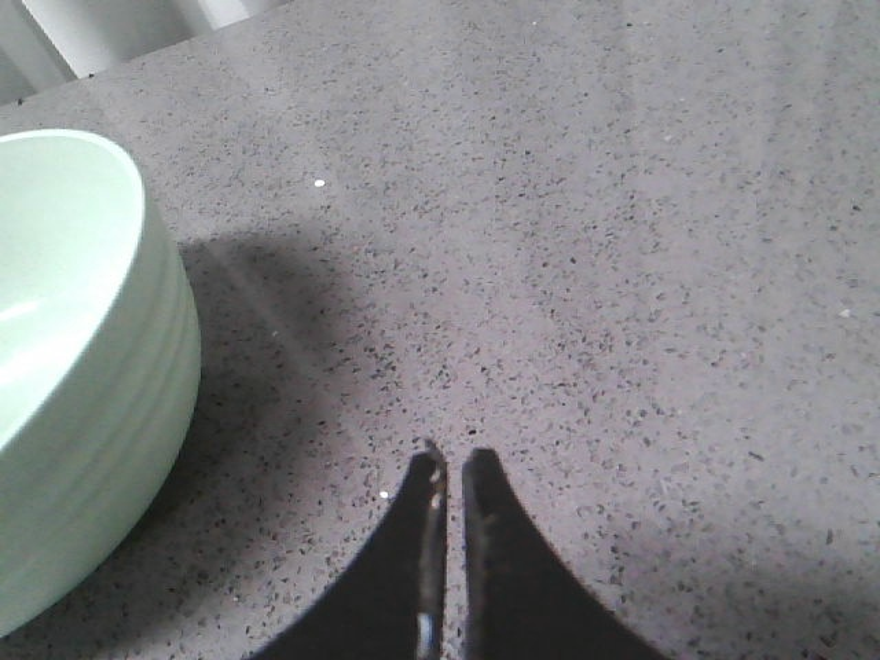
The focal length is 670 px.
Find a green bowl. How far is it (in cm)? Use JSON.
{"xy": [99, 326], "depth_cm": 17.2}
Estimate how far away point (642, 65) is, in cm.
34.8
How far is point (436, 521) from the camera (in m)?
0.089
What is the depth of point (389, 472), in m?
0.234
